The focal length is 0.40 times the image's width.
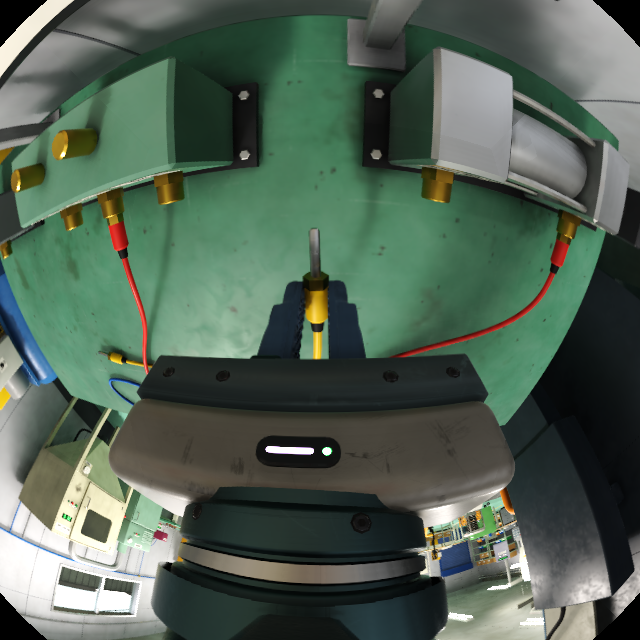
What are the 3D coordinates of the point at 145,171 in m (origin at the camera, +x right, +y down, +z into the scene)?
(-0.095, -0.081, 0.098)

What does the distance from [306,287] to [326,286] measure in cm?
1.2

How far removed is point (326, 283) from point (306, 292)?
13 mm

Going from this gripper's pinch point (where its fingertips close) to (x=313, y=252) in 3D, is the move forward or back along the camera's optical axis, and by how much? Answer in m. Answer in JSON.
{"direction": "back", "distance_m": 0.022}

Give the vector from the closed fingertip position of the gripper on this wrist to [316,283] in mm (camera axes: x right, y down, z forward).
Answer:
(0, -5, -15)

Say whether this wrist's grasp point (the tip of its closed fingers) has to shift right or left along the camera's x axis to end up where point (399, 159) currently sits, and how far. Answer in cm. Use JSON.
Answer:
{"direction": "right", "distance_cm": 5.8}

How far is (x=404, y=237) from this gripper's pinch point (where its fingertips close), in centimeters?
12.1

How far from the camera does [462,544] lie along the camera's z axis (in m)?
6.714

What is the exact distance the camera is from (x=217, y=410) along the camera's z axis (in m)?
0.061

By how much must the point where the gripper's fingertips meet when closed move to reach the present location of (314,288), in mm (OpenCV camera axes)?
(-1, -2, -13)

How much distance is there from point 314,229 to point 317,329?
6.7 cm

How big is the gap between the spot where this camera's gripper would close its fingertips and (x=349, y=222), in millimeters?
96

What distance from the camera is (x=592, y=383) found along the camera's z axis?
0.663 metres

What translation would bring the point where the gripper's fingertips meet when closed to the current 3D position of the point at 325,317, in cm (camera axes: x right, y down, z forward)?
(0.6, 1.5, 0.1)

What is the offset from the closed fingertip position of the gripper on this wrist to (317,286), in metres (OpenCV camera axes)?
(0.001, -0.003, -0.014)

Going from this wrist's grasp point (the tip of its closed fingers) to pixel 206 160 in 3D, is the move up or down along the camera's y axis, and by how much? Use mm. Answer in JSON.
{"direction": "up", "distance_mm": 88}

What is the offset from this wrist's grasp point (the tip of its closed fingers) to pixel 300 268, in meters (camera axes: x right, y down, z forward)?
(-0.017, -0.034, 0.083)

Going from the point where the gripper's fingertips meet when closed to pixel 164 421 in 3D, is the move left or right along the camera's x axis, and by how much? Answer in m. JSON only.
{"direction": "left", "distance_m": 0.040}

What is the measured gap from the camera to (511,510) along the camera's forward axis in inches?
34.59

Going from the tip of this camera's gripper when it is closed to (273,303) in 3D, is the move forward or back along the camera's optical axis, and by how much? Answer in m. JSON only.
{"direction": "forward", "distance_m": 0.106}
